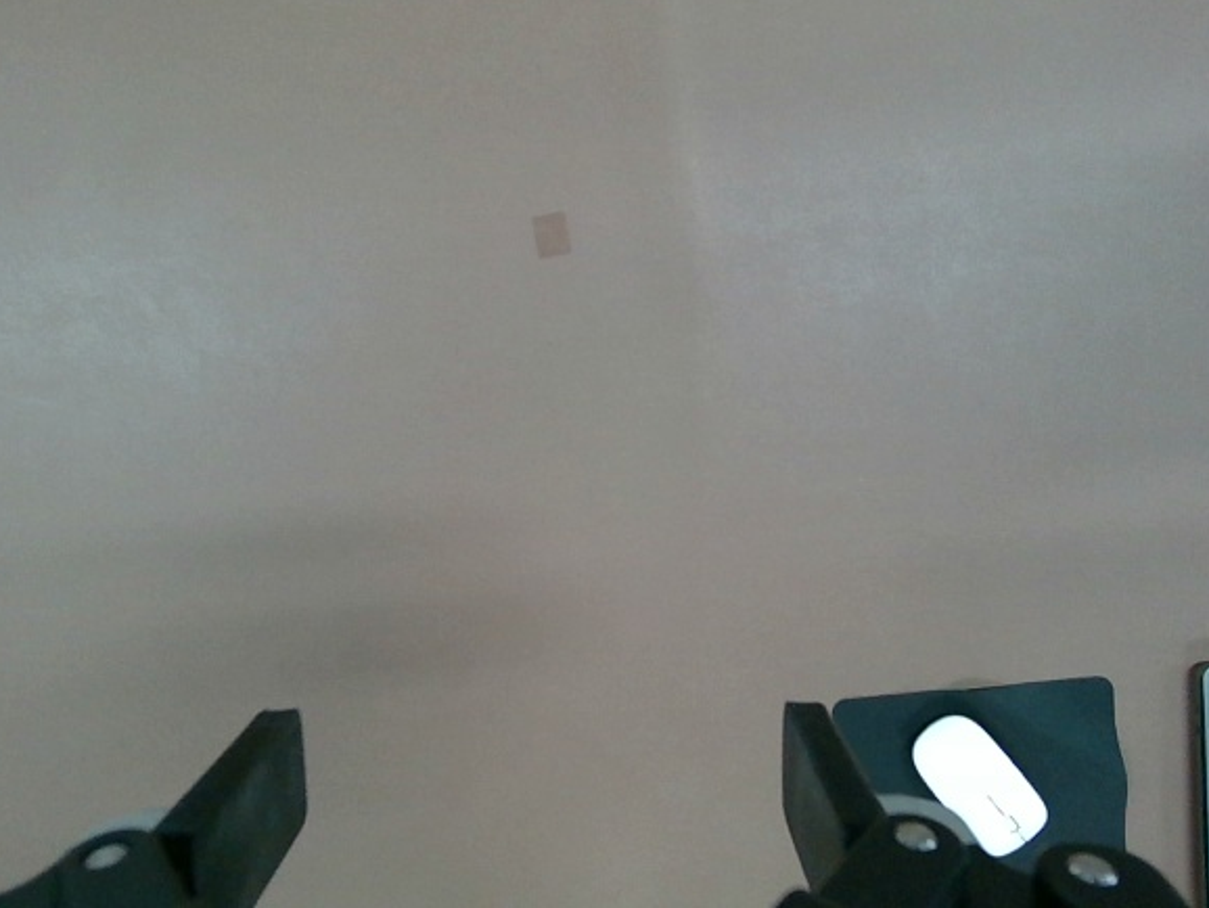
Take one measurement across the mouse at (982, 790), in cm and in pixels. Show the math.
True size ≈ 11.2 cm
Edge pixels: (928, 725), (1026, 842)
Size in the image = √((1026 − 928)² + (842 − 725)²) = 153 px
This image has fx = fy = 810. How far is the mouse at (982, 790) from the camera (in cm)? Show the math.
Depth = focal length × true size ÷ size in the image = 810 × 11.2 ÷ 153 = 59.3 cm
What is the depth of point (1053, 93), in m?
0.560
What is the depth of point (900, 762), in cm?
59.2
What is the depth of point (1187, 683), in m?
0.586
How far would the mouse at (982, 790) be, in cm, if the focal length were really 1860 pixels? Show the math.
Depth = focal length × true size ÷ size in the image = 1860 × 11.2 ÷ 153 = 136.2 cm
